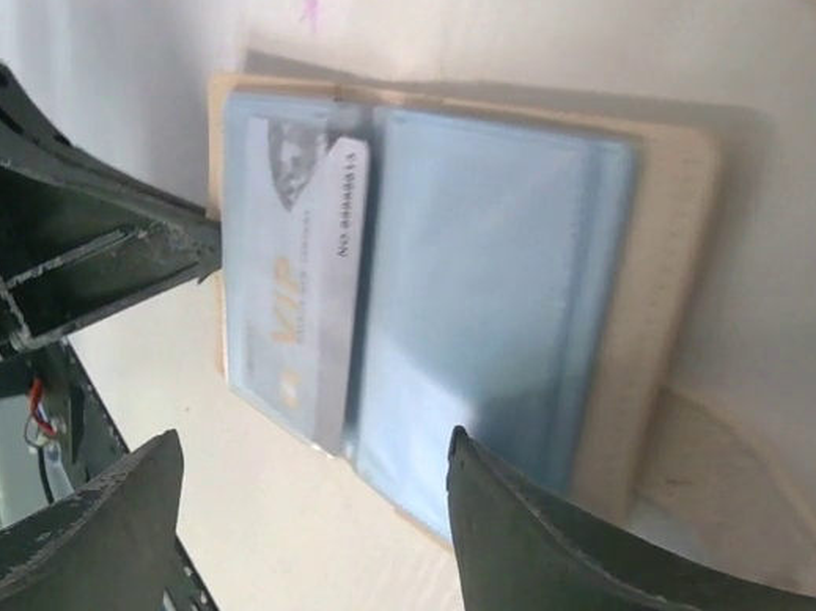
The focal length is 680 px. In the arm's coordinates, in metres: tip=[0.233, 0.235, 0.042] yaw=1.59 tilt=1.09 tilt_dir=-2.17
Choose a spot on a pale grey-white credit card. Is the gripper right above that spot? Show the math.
Pale grey-white credit card: pixel (293, 269)
Going straight down, the gripper lands at: (413, 420)
Gap right in the image ≈ -0.044 m
Gap up in the image ≈ 0.030 m
Image right, in the arm's axes = (cos(yaw), sin(yaw)) = (cos(1.59), sin(1.59)) = (-0.019, 1.000)
Image up, in the arm's axes = (-sin(yaw), cos(yaw)) = (-1.000, -0.019)
Move = gap right · image right + gap up · image up = -0.044 · (-0.019, 1.000) + 0.030 · (-1.000, -0.019) = (-0.029, -0.045) m
Goal = tip + move = (0.233, 0.235) + (-0.029, -0.045) = (0.204, 0.190) m
Distance to move = √((-0.029)² + (-0.045)²) = 0.054 m
Lined up (within 0.02 m)? 0.054 ≥ 0.02, so no
